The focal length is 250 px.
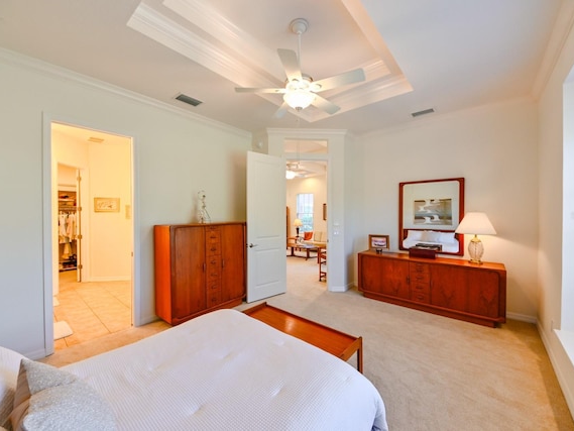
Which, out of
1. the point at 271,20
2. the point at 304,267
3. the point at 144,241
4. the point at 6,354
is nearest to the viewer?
the point at 6,354

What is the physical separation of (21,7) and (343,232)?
4.15 meters

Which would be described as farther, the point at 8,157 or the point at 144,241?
the point at 144,241

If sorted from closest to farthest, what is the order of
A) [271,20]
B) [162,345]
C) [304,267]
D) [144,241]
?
[162,345] < [271,20] < [144,241] < [304,267]

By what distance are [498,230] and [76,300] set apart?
616cm

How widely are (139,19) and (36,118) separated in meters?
1.41

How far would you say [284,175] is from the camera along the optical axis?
13.7ft

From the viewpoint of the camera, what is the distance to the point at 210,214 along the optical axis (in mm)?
3853

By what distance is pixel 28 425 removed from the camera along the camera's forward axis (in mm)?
648

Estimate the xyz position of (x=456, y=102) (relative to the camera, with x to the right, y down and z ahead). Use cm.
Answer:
(218, -145, 324)

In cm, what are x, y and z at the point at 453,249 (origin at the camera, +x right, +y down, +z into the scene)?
(235, 49, 357)

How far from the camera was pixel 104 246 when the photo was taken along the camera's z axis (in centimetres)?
509

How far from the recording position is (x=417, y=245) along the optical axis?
149 inches

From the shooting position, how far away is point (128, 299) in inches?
157

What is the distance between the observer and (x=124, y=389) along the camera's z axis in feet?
3.74

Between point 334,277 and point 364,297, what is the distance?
59 cm

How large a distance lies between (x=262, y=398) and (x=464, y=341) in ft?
8.30

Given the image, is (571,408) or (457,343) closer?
(571,408)

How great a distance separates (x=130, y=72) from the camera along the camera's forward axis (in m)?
2.51

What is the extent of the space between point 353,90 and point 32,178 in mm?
3553

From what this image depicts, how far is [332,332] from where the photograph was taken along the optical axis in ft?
6.80

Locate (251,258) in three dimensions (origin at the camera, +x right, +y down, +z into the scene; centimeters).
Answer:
(-53, 66, 381)

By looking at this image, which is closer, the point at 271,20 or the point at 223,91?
the point at 271,20
